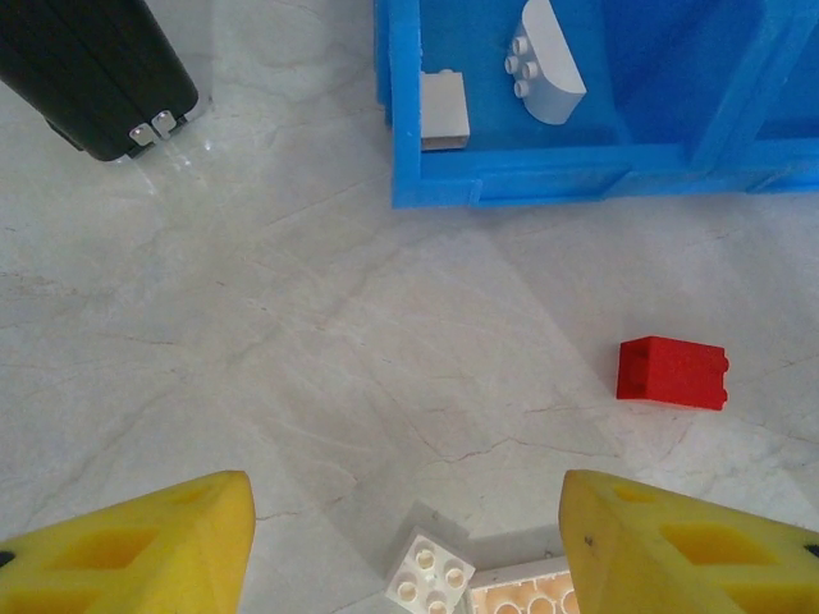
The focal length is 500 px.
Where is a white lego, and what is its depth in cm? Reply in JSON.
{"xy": [430, 573], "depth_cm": 23.2}
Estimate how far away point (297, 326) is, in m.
0.269
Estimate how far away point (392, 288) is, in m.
0.276
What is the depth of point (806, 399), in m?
0.276
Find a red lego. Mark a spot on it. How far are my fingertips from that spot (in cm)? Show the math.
Where the fingertips would meet: at (406, 498), depth ≈ 9.3 cm
Red lego: at (672, 372), depth ≈ 24.3 cm
Ahead = object depth - fingertip depth = 24.3 - 9.3 = 15.0 cm
Right of the fingertips ≈ 13.1 cm
Down from the fingertips ≈ -0.4 cm
Straight-line distance = √(ahead² + right² + down²) = √(15.0² + 13.1² + (-0.4)²) = 19.9 cm
